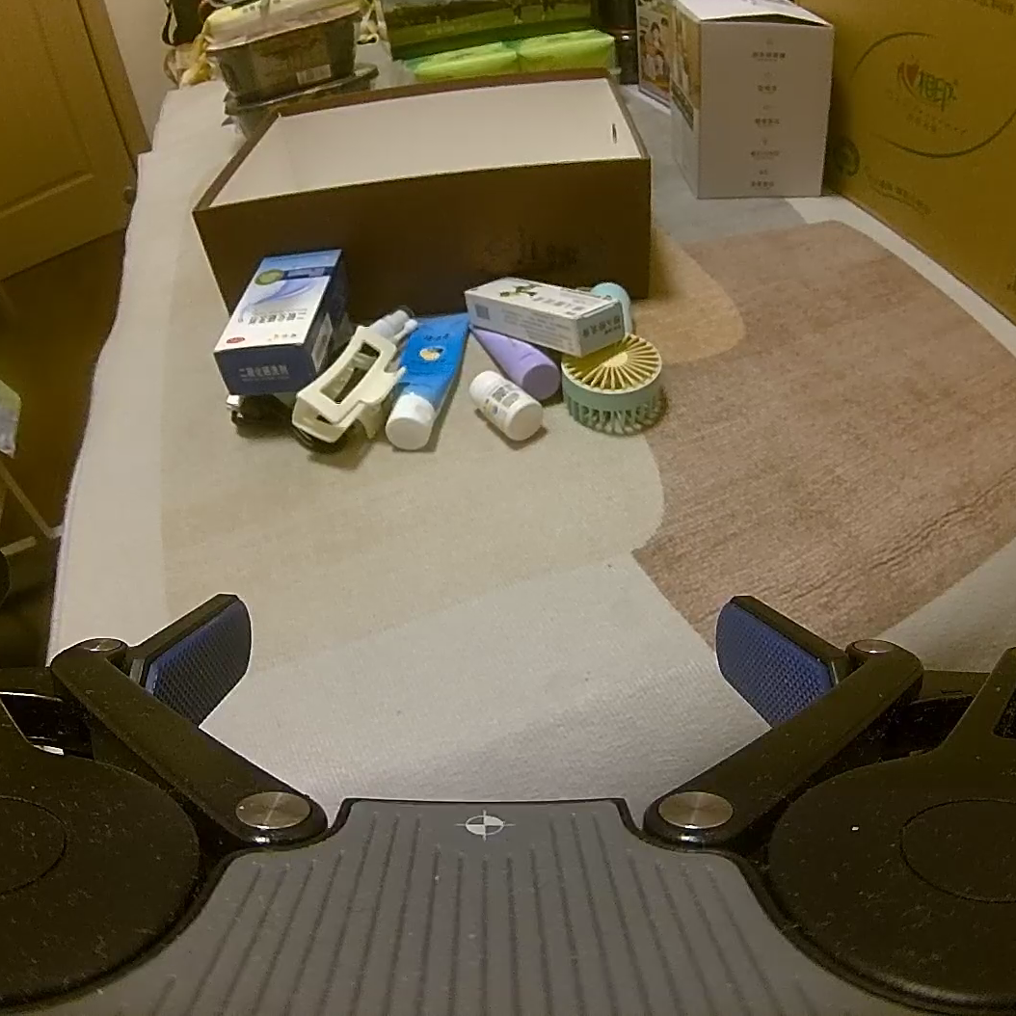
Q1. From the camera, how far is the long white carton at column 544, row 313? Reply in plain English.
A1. Along the camera's viewing axis, the long white carton at column 544, row 313 is 445 millimeters out.

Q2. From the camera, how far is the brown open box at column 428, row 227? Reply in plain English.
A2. Along the camera's viewing axis, the brown open box at column 428, row 227 is 507 millimeters out.

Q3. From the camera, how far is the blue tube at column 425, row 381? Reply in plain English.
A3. Along the camera's viewing axis, the blue tube at column 425, row 381 is 473 millimeters out.

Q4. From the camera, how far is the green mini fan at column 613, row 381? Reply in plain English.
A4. Along the camera's viewing axis, the green mini fan at column 613, row 381 is 430 millimeters out.

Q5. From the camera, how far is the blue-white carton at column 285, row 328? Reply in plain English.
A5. Along the camera's viewing axis, the blue-white carton at column 285, row 328 is 448 millimeters out.

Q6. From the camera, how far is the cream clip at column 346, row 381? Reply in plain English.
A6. Along the camera's viewing axis, the cream clip at column 346, row 381 is 464 millimeters out.

